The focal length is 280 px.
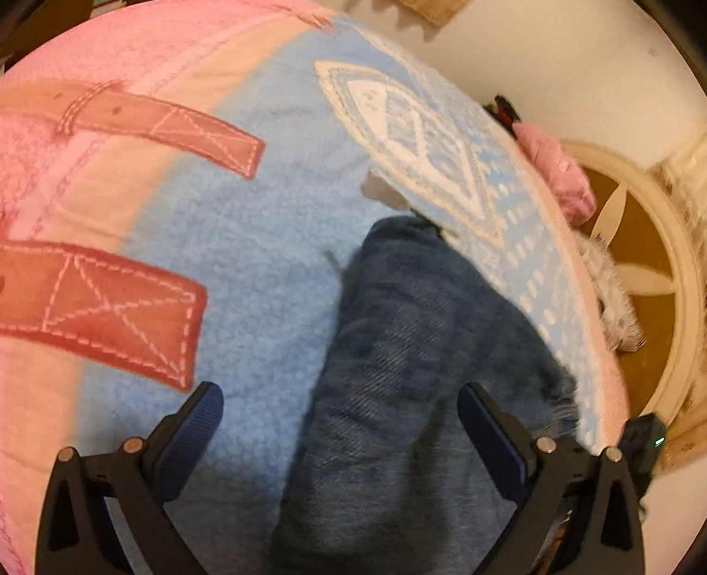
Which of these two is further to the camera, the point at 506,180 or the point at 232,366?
the point at 506,180

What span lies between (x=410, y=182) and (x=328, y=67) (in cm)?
21.1

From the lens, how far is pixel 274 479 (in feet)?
0.330

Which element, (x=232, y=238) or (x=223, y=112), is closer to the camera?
(x=232, y=238)

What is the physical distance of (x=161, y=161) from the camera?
0.385 feet

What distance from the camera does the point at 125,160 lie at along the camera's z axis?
0.335ft

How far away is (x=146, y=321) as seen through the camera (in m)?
0.093

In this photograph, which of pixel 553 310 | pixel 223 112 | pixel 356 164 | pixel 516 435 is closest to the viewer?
pixel 516 435

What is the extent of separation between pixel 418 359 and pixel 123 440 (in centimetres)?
12.5

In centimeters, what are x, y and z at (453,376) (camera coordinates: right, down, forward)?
(4.4, 3.8, 11.4)

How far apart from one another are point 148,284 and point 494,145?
40.61 inches

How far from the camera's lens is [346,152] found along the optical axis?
0.760ft

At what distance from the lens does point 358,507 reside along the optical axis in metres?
0.083

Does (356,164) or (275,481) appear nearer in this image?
(275,481)

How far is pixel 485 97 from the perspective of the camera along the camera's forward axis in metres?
1.683

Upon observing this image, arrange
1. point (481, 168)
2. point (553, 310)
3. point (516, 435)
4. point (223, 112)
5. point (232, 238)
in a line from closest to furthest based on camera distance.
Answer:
point (516, 435), point (232, 238), point (223, 112), point (553, 310), point (481, 168)

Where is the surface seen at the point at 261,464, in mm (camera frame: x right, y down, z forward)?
(-40, 77, 101)

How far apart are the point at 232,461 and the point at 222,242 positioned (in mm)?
103

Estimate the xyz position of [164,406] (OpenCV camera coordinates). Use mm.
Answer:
(-75, 46, 87)

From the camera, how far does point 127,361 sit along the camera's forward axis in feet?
0.272

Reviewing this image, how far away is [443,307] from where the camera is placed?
4.74 inches

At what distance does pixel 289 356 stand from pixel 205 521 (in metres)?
0.089

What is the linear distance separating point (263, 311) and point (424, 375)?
0.258ft
